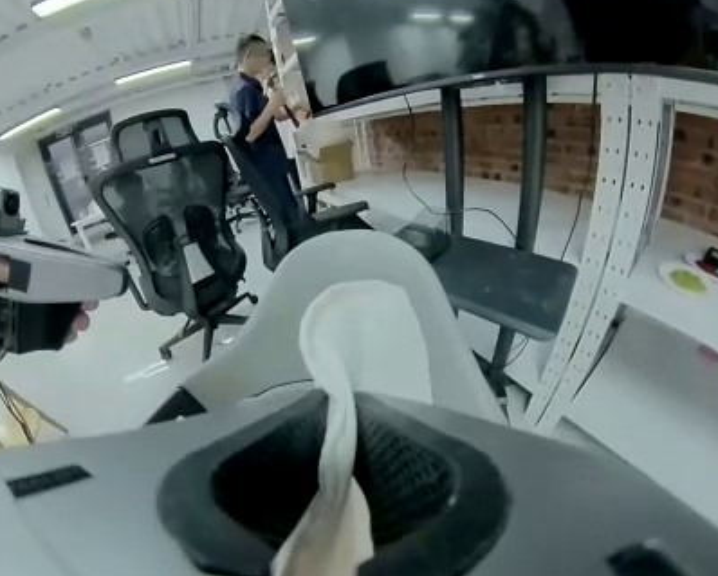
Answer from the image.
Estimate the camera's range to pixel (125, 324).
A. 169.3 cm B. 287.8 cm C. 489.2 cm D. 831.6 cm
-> A. 169.3 cm
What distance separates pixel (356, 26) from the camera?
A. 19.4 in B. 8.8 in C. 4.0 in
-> A. 19.4 in
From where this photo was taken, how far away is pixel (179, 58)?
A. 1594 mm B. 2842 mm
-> B. 2842 mm
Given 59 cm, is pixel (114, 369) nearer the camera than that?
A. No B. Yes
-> A. No
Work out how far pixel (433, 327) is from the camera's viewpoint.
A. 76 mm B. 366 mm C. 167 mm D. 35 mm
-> B. 366 mm
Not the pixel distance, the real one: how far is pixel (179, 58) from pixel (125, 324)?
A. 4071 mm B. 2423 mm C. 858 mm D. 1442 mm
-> A. 4071 mm
